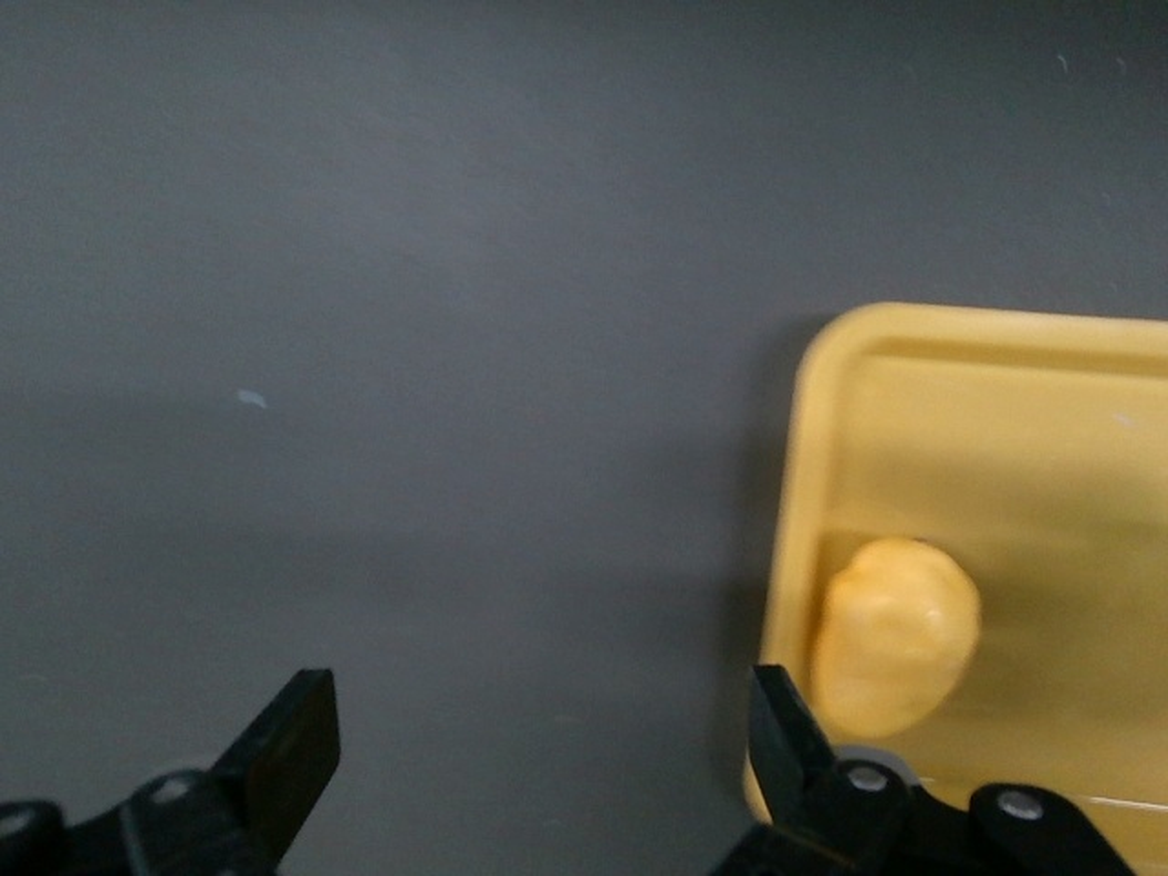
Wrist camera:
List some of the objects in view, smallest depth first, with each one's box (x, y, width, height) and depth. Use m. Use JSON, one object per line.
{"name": "yellow potato", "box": [812, 538, 168, 199], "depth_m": 0.293}
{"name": "yellow plastic tray", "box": [761, 303, 407, 571], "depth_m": 0.318}

